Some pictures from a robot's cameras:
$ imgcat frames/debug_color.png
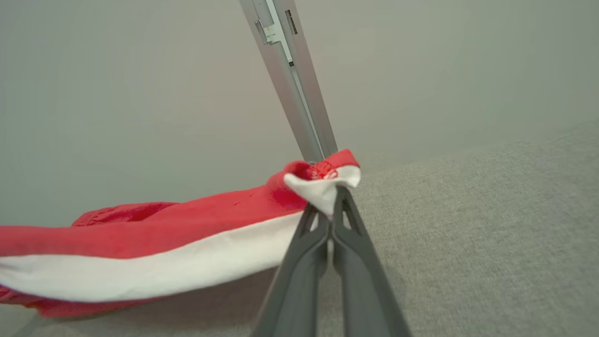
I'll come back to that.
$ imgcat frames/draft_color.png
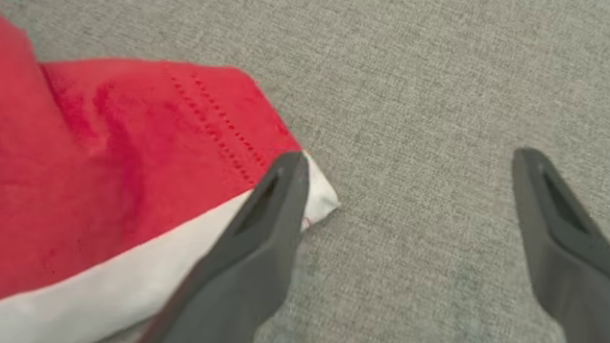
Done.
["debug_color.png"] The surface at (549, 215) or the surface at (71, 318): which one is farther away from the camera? The surface at (71, 318)
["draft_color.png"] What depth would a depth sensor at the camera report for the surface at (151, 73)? 0.147m
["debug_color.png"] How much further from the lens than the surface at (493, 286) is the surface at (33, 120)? 0.440m
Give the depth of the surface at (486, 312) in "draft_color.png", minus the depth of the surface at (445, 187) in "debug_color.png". -0.066m
